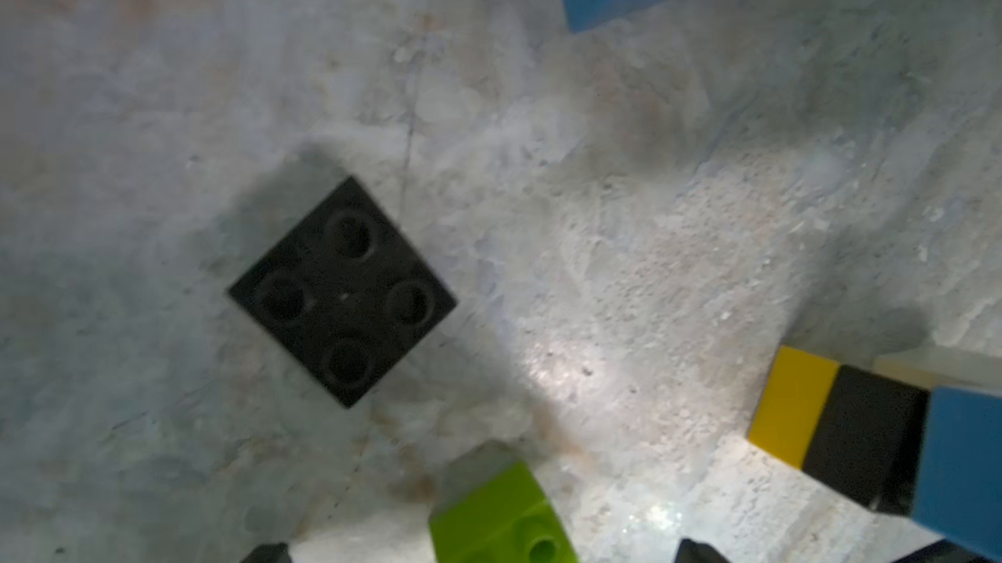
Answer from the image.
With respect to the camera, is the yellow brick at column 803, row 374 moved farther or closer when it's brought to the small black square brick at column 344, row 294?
closer
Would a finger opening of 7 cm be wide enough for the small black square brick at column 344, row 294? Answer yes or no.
yes
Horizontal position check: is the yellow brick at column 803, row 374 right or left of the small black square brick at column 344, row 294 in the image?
right
